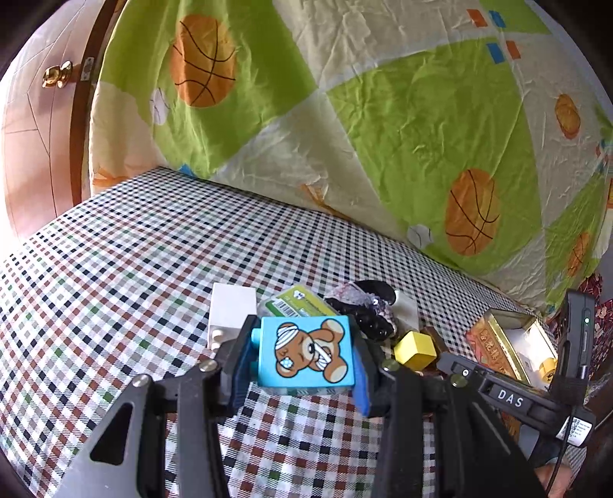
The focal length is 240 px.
Of the two, the green label near <295, 303> and the blue toy brick near <307, 354>, the farther is the green label.
Measured from the camera, the farther of the surface at <208, 123> and the yellow cube near <415, 349> is the surface at <208, 123>.
Taking depth into account, the surface at <365, 383> and the blue toy brick near <307, 354> are 0.03 meters apart.
From the viewpoint of this photo, the white brick near <232, 310> is 0.15 meters away.
A straight line from the white brick near <232, 310> to the yellow cube near <415, 349> would be 0.15 meters long.
Of the surface at <220, 120> and the checked tablecloth near <115, 268>, the camera is farther from the surface at <220, 120>.
When the surface at <235, 455> and the surface at <168, 172> are compared by camera distance, the farther is the surface at <168, 172>.
Taking depth into account, the surface at <409, 114> and the checked tablecloth near <115, 268> are 0.41 meters apart.
